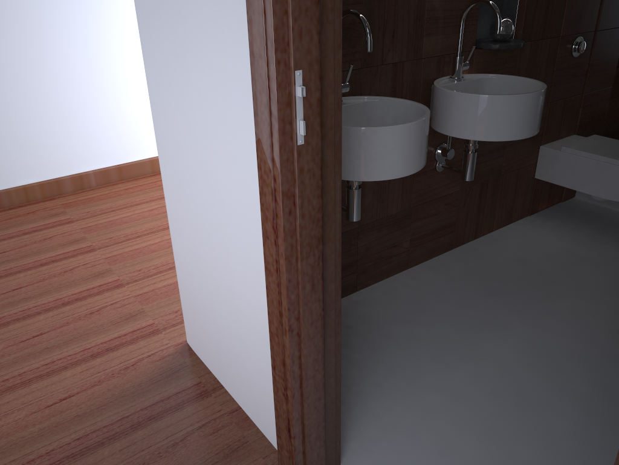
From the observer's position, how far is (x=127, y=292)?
2.39m

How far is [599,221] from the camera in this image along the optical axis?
2.94m

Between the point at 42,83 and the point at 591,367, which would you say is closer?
the point at 591,367

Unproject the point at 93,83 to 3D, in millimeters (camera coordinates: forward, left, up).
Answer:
(3357, 1349, 933)

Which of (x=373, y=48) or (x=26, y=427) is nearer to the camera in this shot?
(x=26, y=427)

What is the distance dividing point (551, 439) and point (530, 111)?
1.11 meters

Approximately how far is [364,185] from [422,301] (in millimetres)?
564

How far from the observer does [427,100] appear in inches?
86.4

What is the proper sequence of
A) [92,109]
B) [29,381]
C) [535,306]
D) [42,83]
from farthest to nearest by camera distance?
[92,109] > [42,83] > [535,306] > [29,381]

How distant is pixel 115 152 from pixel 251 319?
8.29ft

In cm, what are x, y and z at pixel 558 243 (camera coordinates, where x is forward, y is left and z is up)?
(272, -126, -6)

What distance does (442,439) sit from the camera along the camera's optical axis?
5.32 feet

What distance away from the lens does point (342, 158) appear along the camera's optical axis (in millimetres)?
1611

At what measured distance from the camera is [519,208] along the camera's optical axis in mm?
2926

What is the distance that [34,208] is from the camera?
128 inches

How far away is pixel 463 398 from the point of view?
1.77 meters

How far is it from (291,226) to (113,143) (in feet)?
9.29

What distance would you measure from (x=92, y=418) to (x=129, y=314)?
0.58 metres

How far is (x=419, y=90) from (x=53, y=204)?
2371 mm

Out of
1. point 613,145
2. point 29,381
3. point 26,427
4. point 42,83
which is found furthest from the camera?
point 42,83

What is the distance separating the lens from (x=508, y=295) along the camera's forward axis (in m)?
2.31

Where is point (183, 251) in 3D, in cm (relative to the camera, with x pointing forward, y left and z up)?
(179, 42, -6)

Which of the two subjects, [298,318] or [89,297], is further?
[89,297]
